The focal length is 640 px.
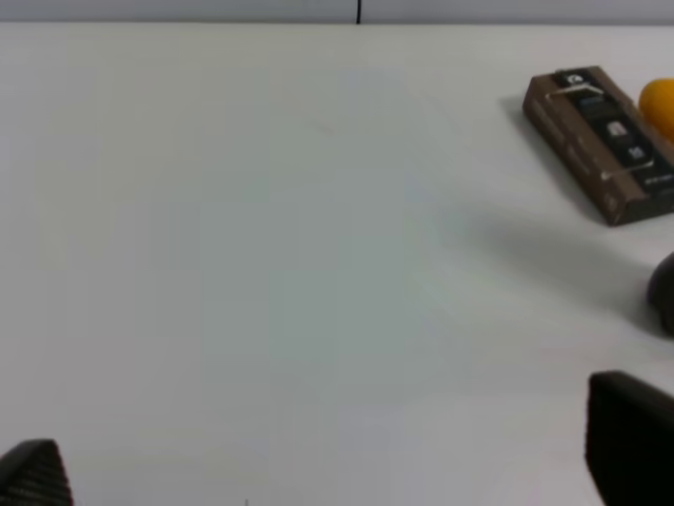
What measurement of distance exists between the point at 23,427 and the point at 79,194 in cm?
19.0

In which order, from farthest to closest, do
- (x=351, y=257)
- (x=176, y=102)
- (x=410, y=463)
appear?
(x=176, y=102)
(x=351, y=257)
(x=410, y=463)

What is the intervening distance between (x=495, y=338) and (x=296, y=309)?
0.440 feet

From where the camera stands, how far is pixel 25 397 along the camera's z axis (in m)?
0.383

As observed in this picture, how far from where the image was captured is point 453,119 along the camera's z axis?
57.3 centimetres

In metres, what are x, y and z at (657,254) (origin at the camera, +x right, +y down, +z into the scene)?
(0.238, 0.004, 0.478)

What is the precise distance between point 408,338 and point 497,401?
0.068 m

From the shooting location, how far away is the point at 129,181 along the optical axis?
505 millimetres

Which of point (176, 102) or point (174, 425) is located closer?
point (174, 425)

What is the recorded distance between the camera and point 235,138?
544 mm

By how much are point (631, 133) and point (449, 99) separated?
0.520ft

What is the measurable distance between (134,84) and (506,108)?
0.338 m

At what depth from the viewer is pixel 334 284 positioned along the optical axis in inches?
17.69

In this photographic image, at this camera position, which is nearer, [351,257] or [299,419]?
[299,419]

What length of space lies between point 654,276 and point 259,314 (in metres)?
0.263

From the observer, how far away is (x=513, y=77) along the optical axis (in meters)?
0.618

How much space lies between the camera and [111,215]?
1.580 ft

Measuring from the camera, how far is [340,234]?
47.9 cm

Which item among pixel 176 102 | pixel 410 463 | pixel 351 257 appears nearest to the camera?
pixel 410 463

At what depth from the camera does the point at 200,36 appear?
0.643m

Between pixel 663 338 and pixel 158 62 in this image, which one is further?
pixel 158 62

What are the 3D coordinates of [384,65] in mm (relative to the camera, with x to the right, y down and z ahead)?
(48, -178, 623)

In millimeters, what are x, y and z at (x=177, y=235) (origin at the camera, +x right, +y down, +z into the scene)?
(-116, -10, 471)
